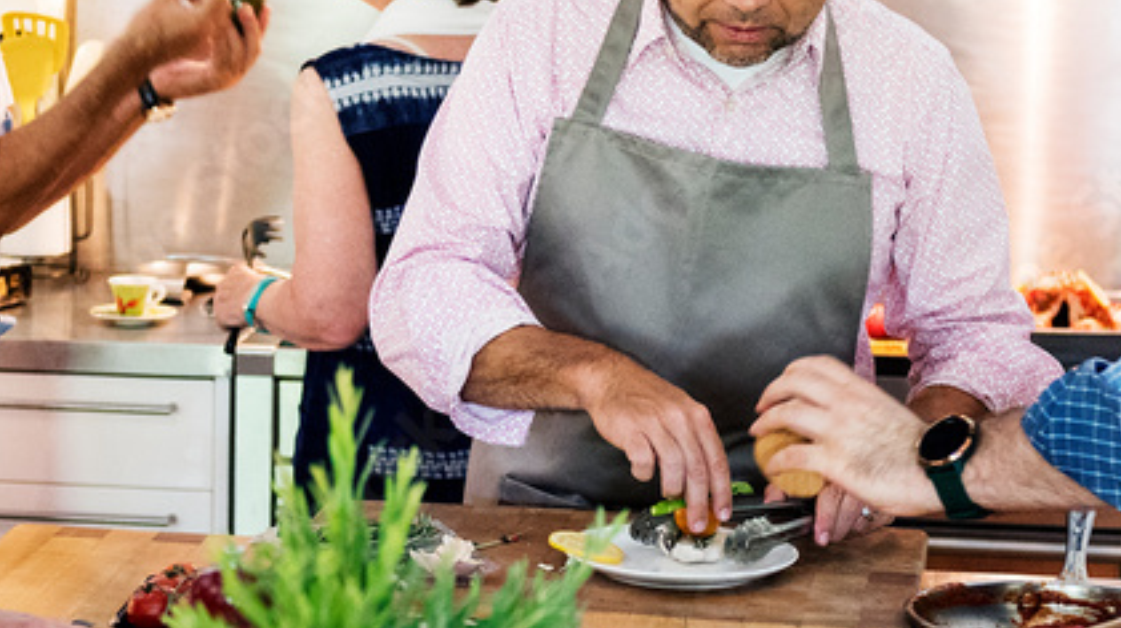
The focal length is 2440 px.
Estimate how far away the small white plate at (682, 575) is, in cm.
246.5
